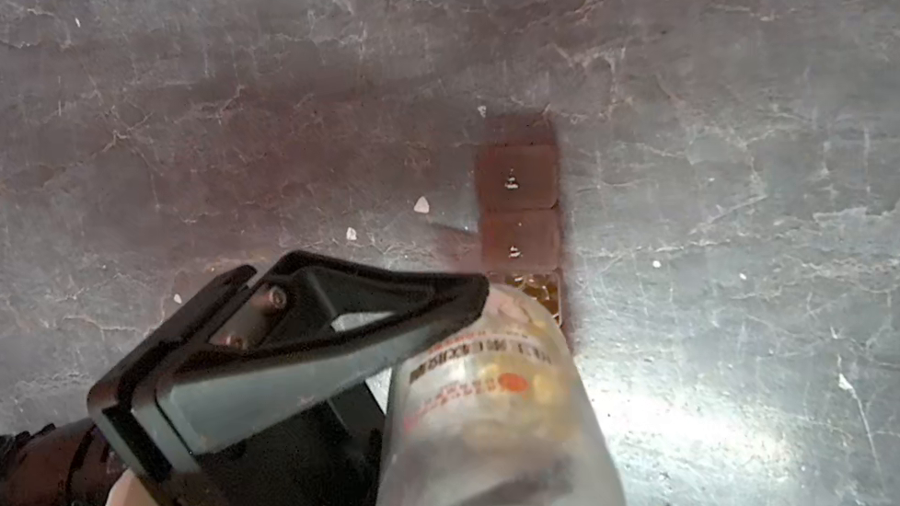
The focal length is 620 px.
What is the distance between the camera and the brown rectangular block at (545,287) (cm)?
30.9 cm.
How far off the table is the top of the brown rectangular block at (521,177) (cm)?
Its top is 2.3 cm up.
